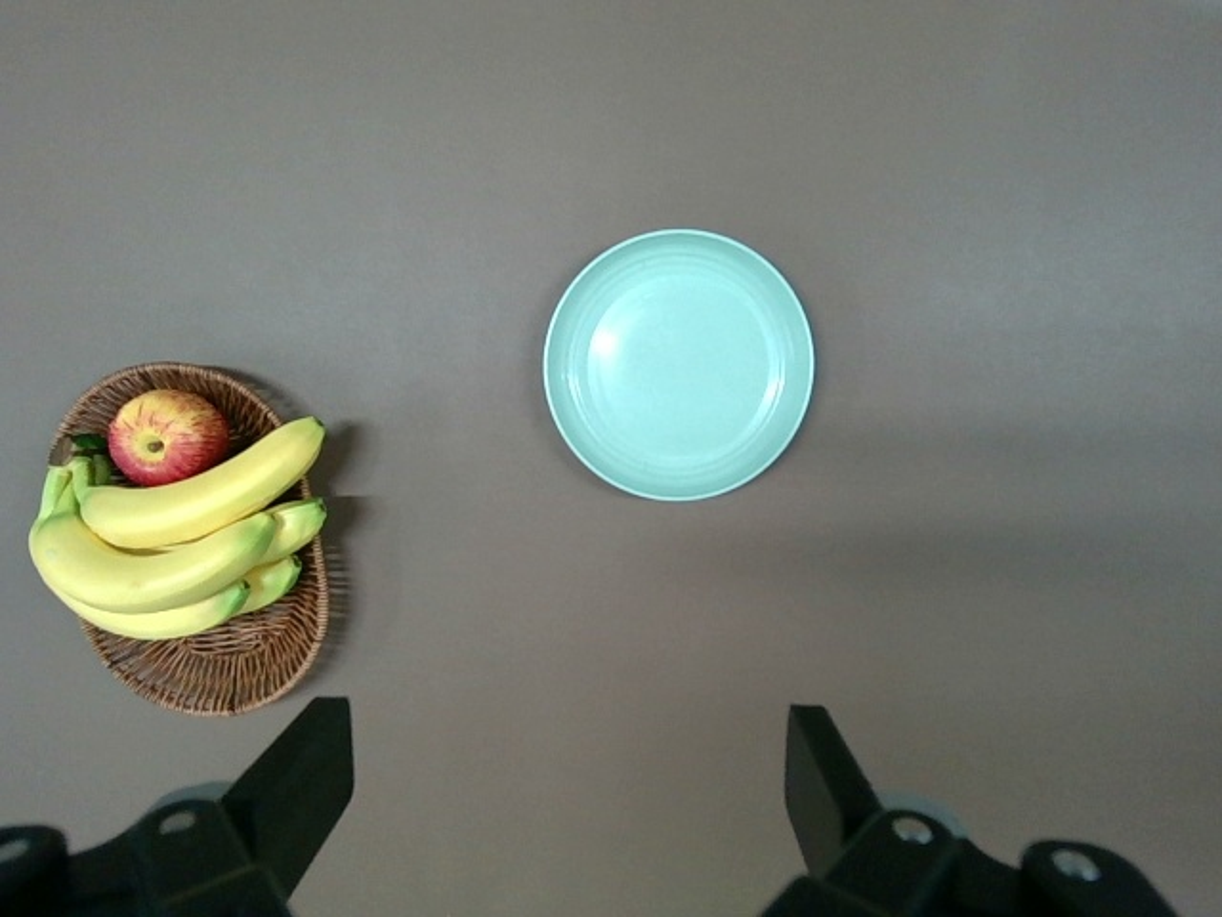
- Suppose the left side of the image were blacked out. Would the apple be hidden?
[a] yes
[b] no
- a
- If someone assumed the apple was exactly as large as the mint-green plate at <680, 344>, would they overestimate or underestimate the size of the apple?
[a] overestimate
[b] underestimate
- a
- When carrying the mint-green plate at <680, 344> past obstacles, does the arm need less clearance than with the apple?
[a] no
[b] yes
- a
